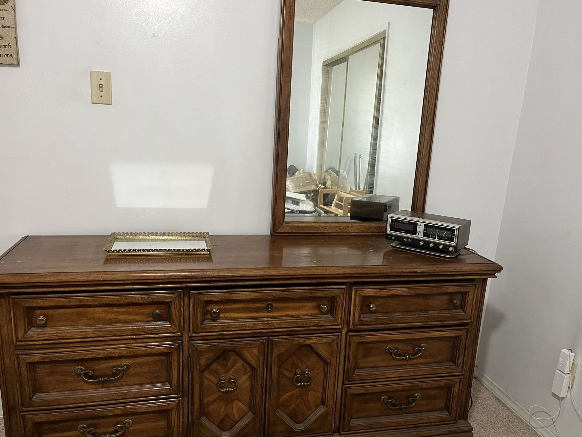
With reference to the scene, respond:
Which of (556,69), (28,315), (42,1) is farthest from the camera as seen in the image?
(556,69)

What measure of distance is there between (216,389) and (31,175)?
1020 mm

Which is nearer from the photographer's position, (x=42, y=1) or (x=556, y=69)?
(x=42, y=1)

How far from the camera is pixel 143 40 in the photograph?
1621mm

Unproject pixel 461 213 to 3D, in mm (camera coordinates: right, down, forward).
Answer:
(800, -25, 2079)

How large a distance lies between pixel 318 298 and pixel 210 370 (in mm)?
428

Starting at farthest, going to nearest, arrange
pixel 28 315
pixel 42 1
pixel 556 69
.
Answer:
pixel 556 69 > pixel 42 1 > pixel 28 315

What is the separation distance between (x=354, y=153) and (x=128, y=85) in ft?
2.96

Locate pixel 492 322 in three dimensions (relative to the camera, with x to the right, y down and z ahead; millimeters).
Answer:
(1015, 524, 2221)

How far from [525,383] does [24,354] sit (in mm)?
2007

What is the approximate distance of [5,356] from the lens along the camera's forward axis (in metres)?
1.29

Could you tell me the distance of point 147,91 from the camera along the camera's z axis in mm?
1657

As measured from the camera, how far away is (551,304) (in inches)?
73.5

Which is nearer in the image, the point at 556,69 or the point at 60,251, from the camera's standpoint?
the point at 60,251

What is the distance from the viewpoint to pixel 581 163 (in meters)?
1.72

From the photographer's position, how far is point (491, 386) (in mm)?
2202

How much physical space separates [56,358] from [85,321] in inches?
5.4

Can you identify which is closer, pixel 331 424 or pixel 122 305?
pixel 122 305

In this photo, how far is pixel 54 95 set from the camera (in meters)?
1.59

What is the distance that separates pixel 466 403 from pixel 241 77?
5.08 ft

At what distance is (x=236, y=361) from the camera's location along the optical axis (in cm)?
147

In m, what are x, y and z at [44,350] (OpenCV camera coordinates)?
(-0.73, 0.39, 1.31)

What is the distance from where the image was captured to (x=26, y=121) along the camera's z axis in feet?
5.21
